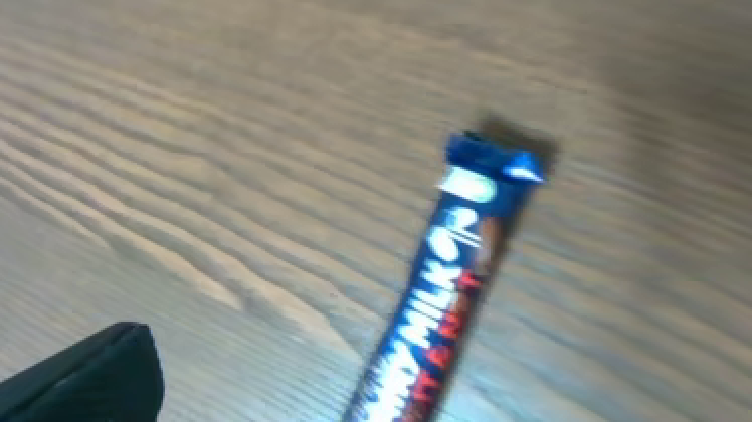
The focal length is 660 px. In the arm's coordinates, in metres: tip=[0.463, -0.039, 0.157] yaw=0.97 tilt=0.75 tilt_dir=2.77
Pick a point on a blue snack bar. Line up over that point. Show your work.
Blue snack bar: pixel (427, 300)
Going straight down, the gripper lands at: (546, 328)
Error right in the image ≈ -0.042 m
Error up in the image ≈ 0.010 m
Image right, in the arm's axes = (cos(yaw), sin(yaw)) = (cos(0.97), sin(0.97)) = (0.565, 0.825)
Image up, in the arm's axes = (-sin(yaw), cos(yaw)) = (-0.825, 0.565)
Move = error right × image right + error up × image up = -0.042 × (0.565, 0.825) + 0.010 × (-0.825, 0.565) = (-0.032, -0.029) m
Goal = tip + move = (0.463, -0.039) + (-0.032, -0.029) = (0.431, -0.068) m
Distance to move = √((-0.032)² + (-0.029)²) = 0.043 m
Lined up to begin with (within 0.02 m)? 0.043 ≥ 0.02, so no
